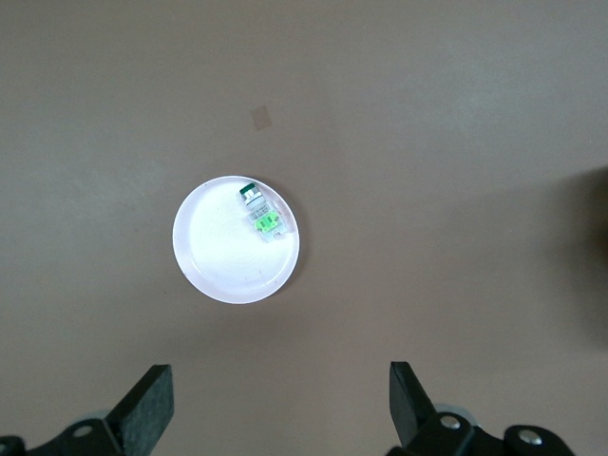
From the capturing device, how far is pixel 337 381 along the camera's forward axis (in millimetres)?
561

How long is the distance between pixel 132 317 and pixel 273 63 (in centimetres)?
43.9

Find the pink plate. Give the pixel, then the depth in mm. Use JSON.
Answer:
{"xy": [214, 271], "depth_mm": 551}

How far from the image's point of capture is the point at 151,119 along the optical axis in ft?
1.74

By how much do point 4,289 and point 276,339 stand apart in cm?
45.2

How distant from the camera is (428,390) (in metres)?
0.55

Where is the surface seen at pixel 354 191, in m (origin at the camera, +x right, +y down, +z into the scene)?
(0.067, -0.057, 0.518)

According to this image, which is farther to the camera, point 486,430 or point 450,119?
point 486,430

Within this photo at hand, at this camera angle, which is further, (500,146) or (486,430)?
(486,430)

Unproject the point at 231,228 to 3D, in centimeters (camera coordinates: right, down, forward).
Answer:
(-11.1, -0.5, 54.0)

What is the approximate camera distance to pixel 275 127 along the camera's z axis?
51.5cm

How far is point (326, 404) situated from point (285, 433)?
8.5cm

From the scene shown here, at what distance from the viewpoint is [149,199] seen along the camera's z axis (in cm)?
54.7

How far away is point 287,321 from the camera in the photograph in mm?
554

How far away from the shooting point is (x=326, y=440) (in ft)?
1.90

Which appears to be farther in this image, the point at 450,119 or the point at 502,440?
the point at 450,119

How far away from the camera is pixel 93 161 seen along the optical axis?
0.55 meters

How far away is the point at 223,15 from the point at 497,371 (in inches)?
25.12
